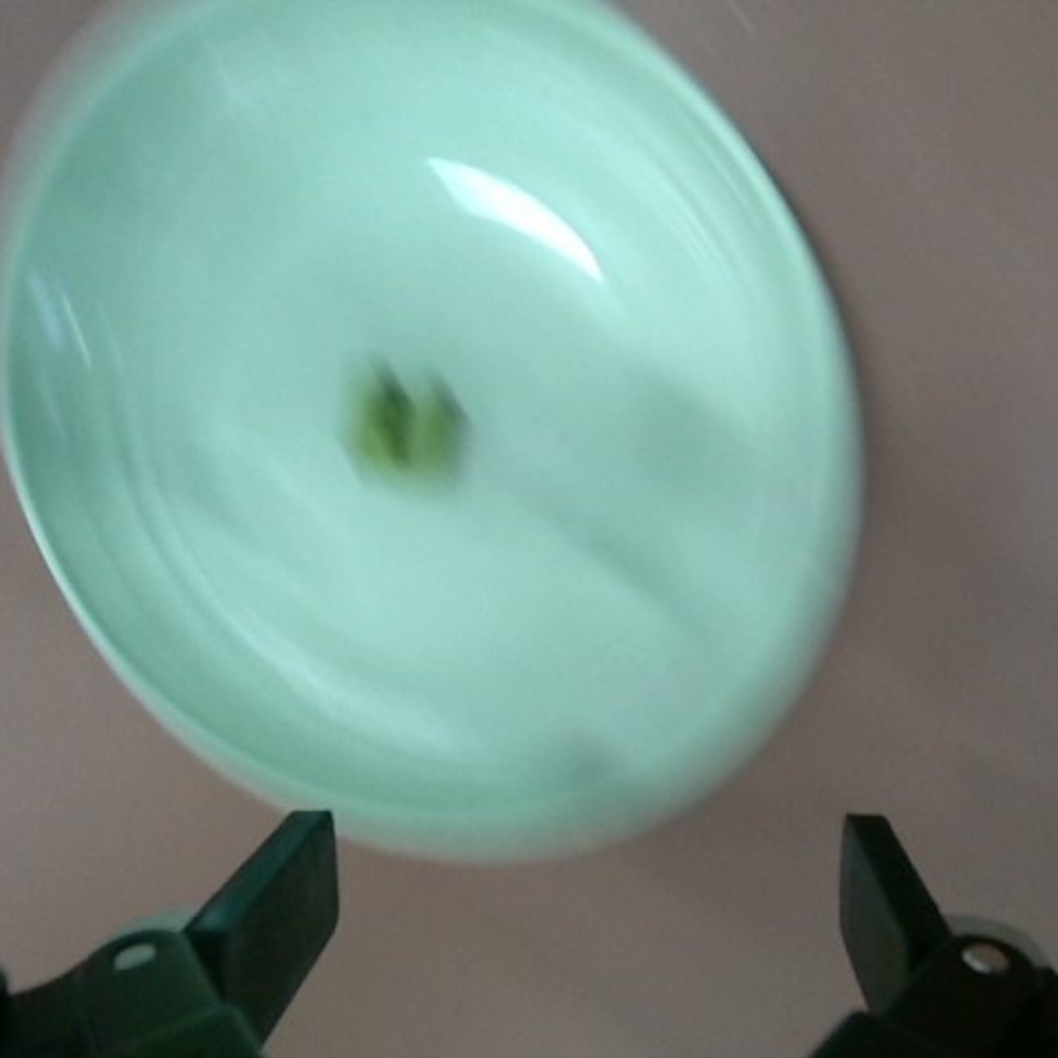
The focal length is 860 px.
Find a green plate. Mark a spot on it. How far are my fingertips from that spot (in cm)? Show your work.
Where the fingertips would meet: at (588, 861), depth ≈ 16.4 cm
Green plate: at (422, 369), depth ≈ 20.0 cm
Ahead = object depth − fingertip depth = 20.0 − 16.4 = 3.6 cm
Right of the fingertips ≈ -4.1 cm
Down from the fingertips ≈ -10.2 cm
Straight-line distance = √(ahead² + right² + down²) = √(3.6² + (-4.1)² + (-10.2)²) = 11.6 cm
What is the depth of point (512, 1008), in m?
0.27
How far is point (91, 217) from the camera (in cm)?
19.2
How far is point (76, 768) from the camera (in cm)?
26.7
